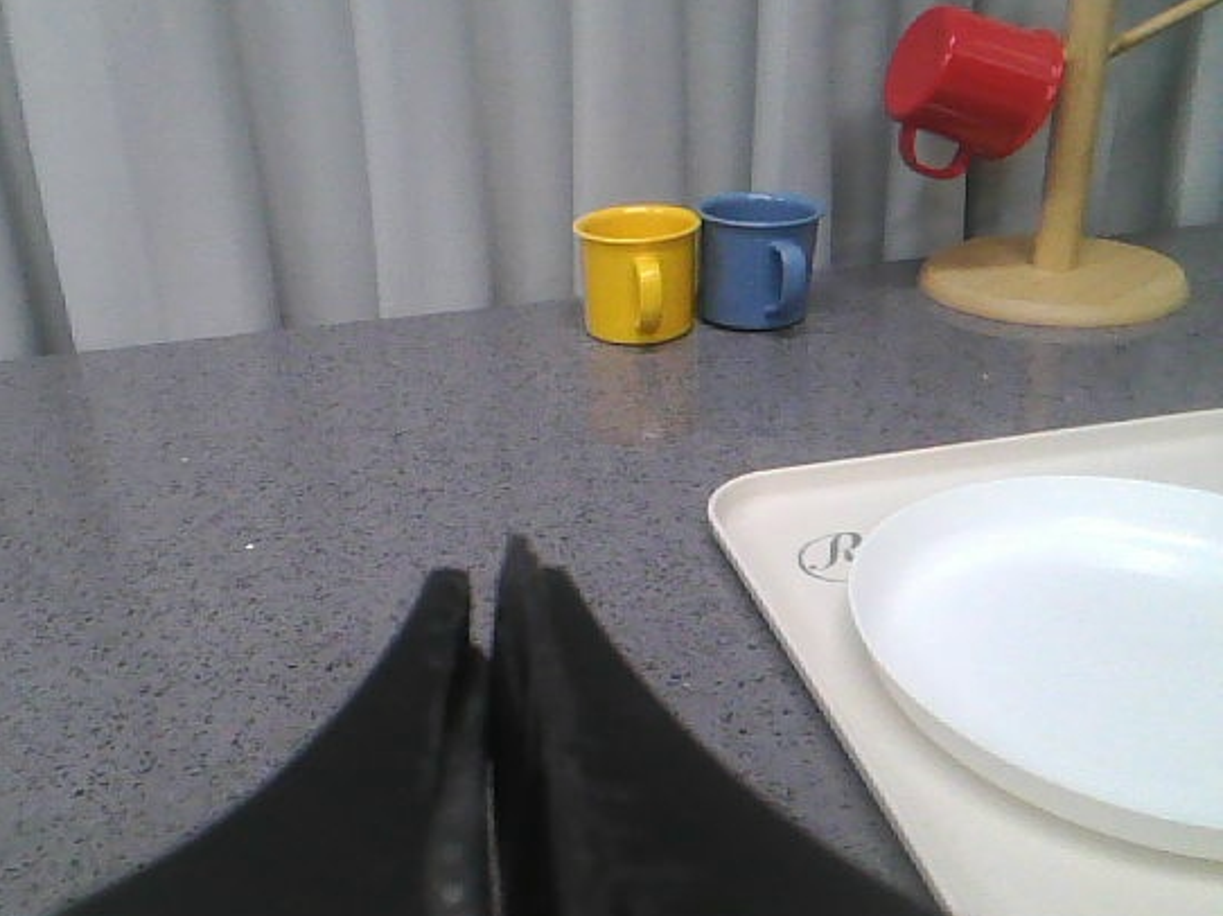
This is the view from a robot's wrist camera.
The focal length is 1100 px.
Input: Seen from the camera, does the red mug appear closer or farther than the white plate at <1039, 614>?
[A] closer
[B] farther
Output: B
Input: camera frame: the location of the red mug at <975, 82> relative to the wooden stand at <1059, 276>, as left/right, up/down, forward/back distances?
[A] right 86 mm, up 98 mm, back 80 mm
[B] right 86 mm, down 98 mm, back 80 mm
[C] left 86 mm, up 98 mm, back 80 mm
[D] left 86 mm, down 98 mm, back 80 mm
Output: C
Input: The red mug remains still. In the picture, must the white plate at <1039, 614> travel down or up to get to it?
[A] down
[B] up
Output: B
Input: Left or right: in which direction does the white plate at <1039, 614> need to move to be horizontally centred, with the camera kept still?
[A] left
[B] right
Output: A
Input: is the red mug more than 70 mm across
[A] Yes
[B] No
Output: A
